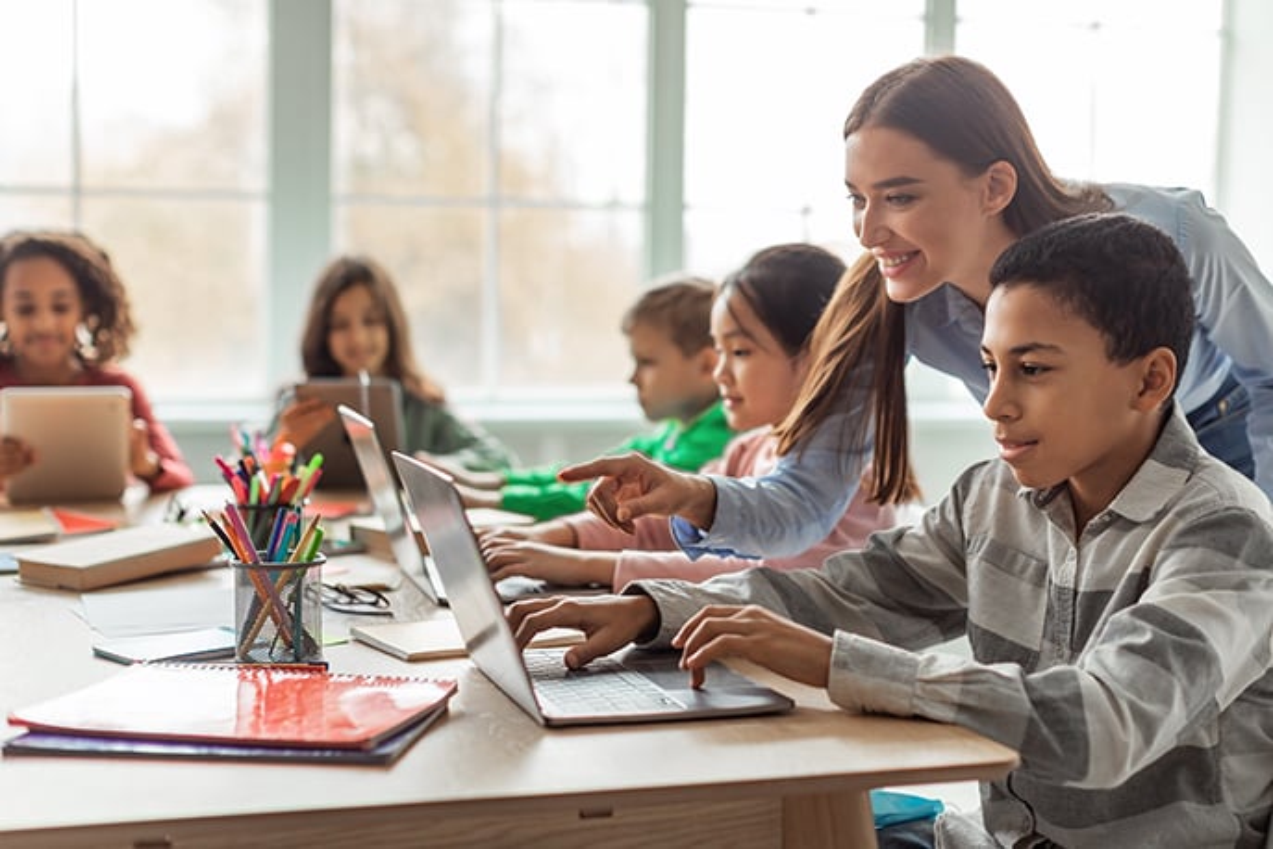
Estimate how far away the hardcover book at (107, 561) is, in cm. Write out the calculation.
Edge pixels: (19, 577), (216, 537)
Actual size ≈ 24.9 cm
Apparent size = sqrt((216 - 19)^2 + (577 - 537)^2) = 201 px
Focal length ≈ 1530 px
Depth = focal length * actual size / apparent size = 1530 * 24.9 / 201 = 189.5 cm
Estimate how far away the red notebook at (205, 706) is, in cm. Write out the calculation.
Edge pixels: (39, 703), (424, 717)
Actual size ≈ 28.8 cm
Apparent size = sqrt((424 - 39)^2 + (717 - 703)^2) = 385 px
Depth = focal length * actual size / apparent size = 1530 * 28.8 / 385 = 114.5 cm
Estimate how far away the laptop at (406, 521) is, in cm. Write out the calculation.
Edge pixels: (337, 409), (524, 594)
Actual size ≈ 32.2 cm
Apparent size = sqrt((524 - 337)^2 + (594 - 409)^2) = 263 px
Depth = focal length * actual size / apparent size = 1530 * 32.2 / 263 = 187.3 cm
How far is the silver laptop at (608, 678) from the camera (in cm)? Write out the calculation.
Edge pixels: (392, 454), (789, 711)
Actual size ≈ 37.7 cm
Apparent size = sqrt((789 - 392)^2 + (711 - 454)^2) = 473 px
Depth = focal length * actual size / apparent size = 1530 * 37.7 / 473 = 121.9 cm
